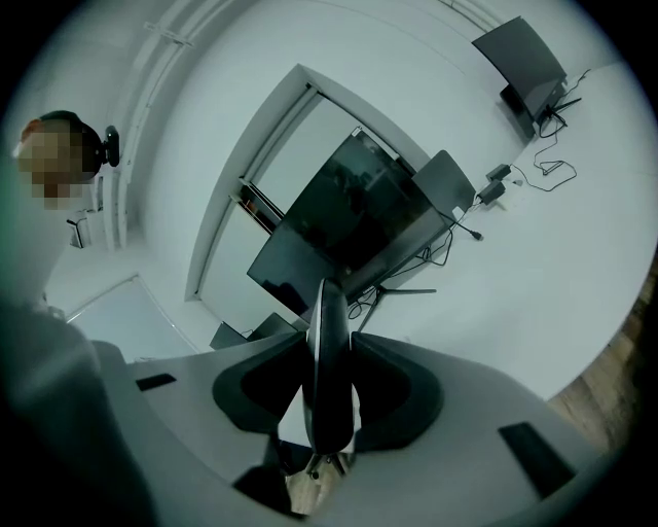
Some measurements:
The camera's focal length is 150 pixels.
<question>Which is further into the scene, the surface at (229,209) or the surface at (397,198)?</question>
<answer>the surface at (229,209)</answer>
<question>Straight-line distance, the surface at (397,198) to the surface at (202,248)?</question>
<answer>roughly 1356mm</answer>
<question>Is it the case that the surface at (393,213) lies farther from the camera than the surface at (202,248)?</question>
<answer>no</answer>
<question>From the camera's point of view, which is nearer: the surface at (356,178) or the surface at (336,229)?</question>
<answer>the surface at (356,178)</answer>
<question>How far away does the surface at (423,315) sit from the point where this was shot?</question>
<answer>roughly 369mm</answer>
